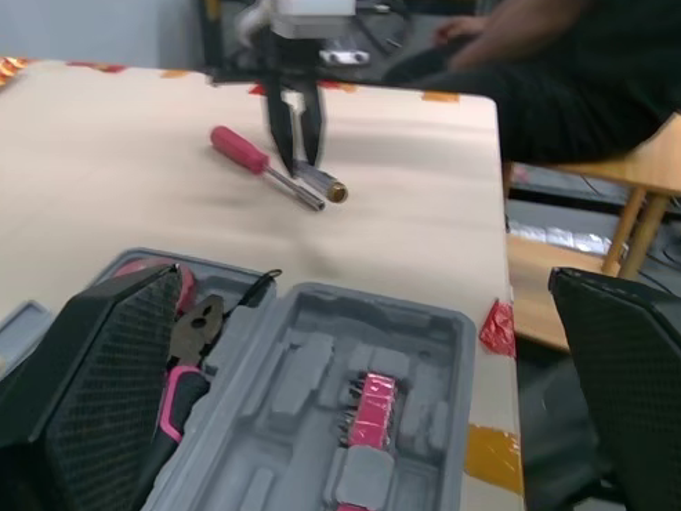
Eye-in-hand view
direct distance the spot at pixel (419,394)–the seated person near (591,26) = 80.7 centimeters
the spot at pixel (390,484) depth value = 26.1 centimeters
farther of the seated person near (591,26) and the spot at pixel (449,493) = the seated person near (591,26)
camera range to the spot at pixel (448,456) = 27.7 centimeters
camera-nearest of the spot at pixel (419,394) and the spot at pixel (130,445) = the spot at pixel (130,445)
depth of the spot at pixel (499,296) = 39.3 centimeters
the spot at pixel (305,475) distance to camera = 26.7 centimeters
